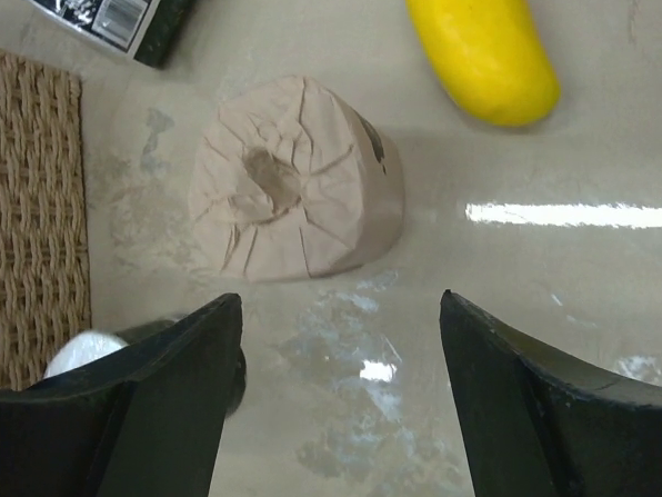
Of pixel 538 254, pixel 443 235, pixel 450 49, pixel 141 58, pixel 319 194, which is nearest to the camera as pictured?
pixel 319 194

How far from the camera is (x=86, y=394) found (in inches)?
2.59

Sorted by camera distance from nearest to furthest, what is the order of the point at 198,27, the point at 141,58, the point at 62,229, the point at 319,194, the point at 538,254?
the point at 319,194, the point at 538,254, the point at 141,58, the point at 198,27, the point at 62,229

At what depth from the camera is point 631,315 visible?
25.9 centimetres

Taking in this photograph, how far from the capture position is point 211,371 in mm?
117

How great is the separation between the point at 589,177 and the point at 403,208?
4.66 inches

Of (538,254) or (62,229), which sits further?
(62,229)

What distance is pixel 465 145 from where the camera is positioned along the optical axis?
29.5 cm

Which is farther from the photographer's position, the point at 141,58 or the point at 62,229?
the point at 62,229

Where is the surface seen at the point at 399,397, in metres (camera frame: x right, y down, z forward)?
(0.049, 0.108, 0.314)

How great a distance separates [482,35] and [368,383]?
0.241m

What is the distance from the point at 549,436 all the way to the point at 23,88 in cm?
45.8

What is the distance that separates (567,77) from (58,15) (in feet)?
1.132

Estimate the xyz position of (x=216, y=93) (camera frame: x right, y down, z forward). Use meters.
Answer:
(-0.097, -0.130, 0.370)

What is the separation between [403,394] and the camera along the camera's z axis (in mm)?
313

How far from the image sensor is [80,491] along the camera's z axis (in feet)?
0.211

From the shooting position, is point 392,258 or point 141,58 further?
point 141,58

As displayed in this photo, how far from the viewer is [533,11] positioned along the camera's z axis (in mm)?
277

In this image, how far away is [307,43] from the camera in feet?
1.109

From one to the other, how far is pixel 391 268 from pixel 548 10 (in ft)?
0.646

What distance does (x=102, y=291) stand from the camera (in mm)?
421

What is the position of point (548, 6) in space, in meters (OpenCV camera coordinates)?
(0.139, -0.156, 0.274)

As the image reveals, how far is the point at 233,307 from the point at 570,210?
0.750 ft
